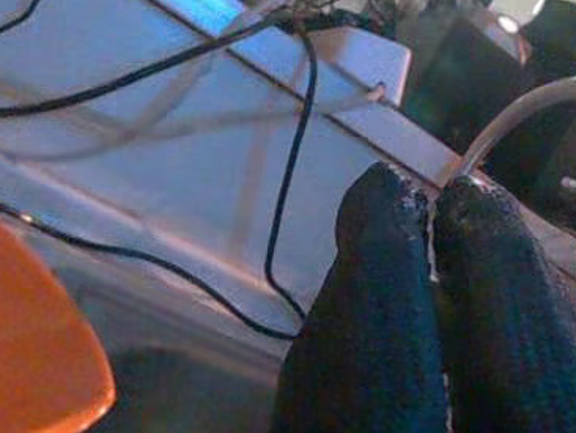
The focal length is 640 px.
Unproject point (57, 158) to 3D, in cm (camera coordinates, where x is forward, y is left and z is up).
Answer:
(51.2, 17.6, 4.5)

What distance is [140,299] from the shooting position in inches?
19.22

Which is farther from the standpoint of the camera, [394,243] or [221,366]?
[221,366]

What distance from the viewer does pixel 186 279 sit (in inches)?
21.94

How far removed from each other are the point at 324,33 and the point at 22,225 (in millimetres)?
282

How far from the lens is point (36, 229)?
503mm

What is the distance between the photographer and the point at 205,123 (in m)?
0.533

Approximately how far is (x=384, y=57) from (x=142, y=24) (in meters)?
0.195

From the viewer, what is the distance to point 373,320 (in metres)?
0.064

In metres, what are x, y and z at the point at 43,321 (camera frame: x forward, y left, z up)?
(0.272, 0.097, -0.042)

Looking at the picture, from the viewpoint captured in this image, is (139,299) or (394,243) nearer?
(394,243)

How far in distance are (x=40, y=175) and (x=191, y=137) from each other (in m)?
0.116

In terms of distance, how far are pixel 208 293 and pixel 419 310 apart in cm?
50.3

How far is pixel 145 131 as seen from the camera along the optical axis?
1.705 feet

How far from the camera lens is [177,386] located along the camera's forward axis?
46.6 centimetres

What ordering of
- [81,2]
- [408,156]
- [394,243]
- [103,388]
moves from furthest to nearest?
[408,156]
[81,2]
[103,388]
[394,243]

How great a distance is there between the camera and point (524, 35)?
784 millimetres

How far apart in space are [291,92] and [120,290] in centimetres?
21.2

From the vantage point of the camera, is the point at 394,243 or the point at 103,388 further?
the point at 103,388

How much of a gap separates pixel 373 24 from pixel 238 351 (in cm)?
30.0

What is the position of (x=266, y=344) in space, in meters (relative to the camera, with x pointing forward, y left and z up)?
(0.560, 0.017, -0.110)

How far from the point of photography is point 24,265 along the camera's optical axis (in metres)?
0.282

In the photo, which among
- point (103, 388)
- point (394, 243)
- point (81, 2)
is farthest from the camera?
point (81, 2)
